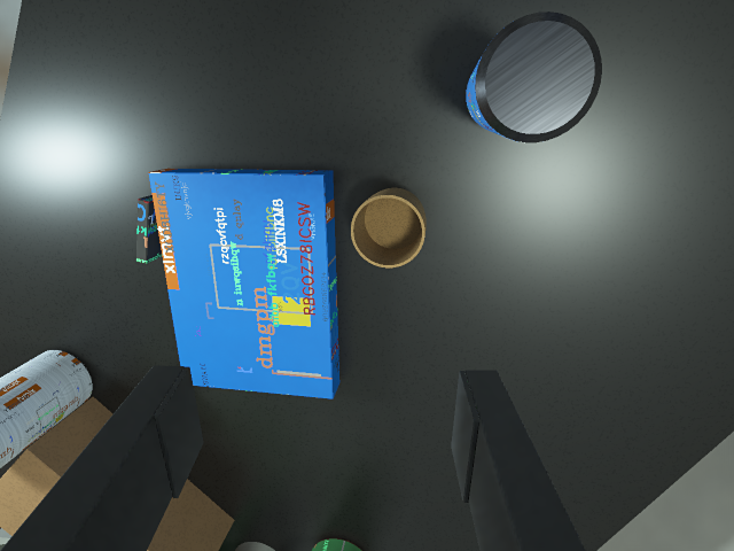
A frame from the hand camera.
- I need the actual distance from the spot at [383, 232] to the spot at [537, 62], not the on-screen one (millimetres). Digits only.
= 186
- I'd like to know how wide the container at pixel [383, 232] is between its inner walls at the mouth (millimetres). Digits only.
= 49
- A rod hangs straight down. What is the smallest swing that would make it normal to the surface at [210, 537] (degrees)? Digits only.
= 90
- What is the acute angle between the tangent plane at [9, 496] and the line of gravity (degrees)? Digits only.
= 90
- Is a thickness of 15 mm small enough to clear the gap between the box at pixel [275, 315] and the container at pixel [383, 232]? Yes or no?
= Yes.
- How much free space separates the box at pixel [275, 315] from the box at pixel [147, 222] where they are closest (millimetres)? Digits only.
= 5
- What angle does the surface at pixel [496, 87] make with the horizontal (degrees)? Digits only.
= 0
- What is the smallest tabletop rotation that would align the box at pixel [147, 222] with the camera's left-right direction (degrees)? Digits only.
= 77
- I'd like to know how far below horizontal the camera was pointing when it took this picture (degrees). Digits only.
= 68
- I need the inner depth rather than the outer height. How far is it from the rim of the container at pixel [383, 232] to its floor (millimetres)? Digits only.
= 39
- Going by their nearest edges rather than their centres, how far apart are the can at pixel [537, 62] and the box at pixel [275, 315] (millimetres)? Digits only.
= 111
